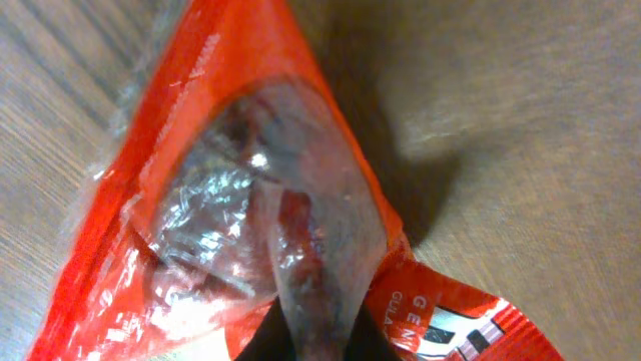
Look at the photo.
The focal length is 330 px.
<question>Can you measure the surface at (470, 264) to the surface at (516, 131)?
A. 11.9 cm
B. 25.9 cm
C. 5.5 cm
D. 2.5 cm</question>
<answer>C</answer>
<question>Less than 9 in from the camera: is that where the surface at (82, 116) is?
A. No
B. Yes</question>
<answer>B</answer>
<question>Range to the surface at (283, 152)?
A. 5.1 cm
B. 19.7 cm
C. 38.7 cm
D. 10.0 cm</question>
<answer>D</answer>
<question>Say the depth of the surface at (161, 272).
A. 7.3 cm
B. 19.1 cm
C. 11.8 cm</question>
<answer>C</answer>
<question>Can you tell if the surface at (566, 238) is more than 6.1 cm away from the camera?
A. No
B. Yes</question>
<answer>B</answer>
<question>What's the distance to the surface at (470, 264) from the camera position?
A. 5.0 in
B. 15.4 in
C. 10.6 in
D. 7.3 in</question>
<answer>A</answer>
